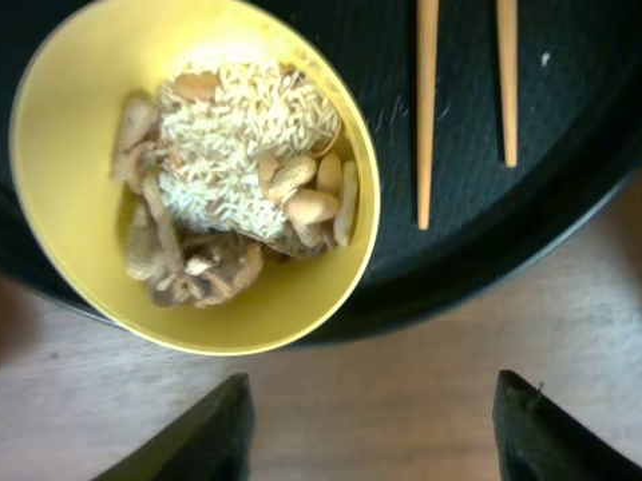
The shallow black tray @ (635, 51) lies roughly 155 mm from the fingertips.
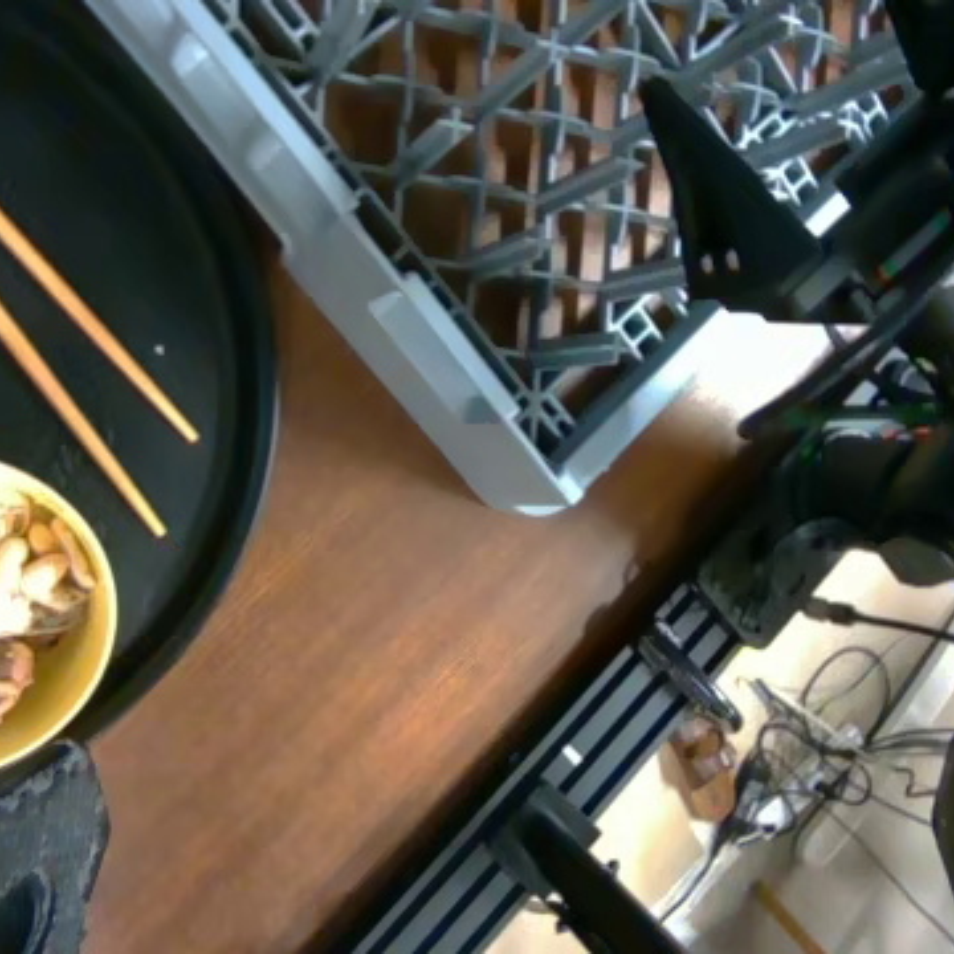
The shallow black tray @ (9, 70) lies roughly 372 mm from the fingertips.
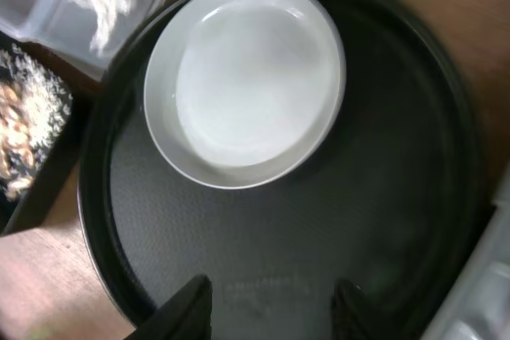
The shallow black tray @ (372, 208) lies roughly 184 mm from the fingertips.
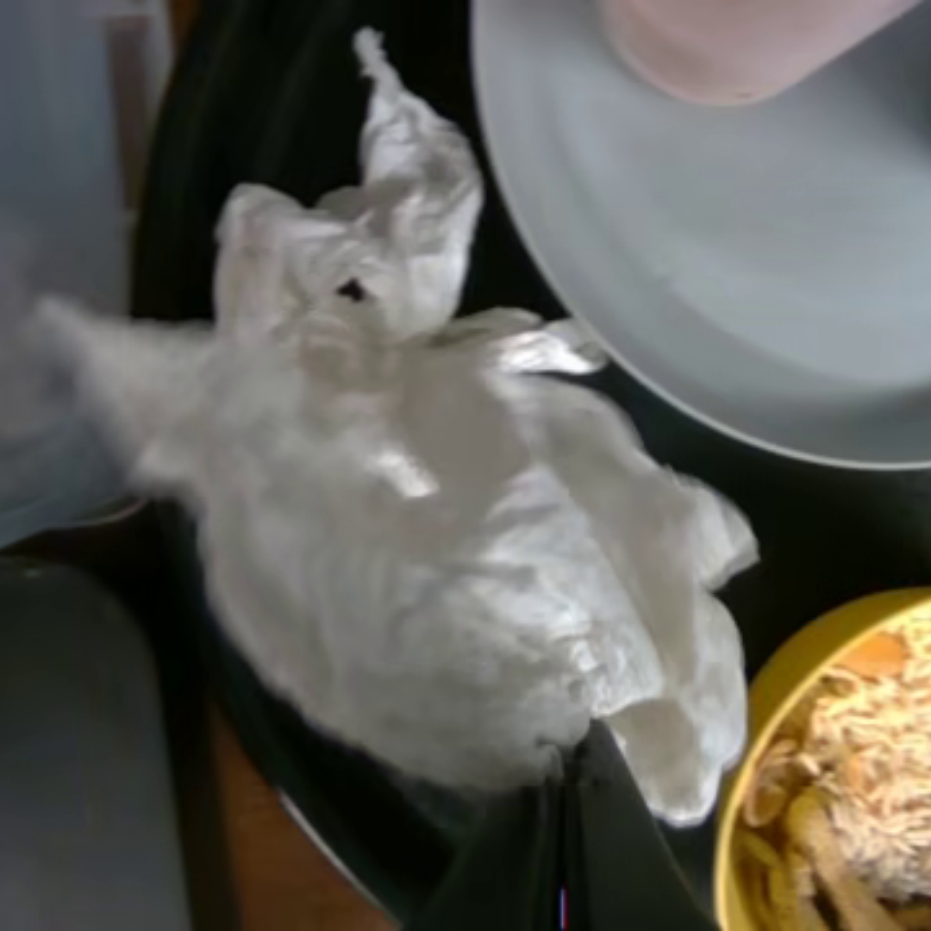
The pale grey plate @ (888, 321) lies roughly 154 mm from the fingertips.
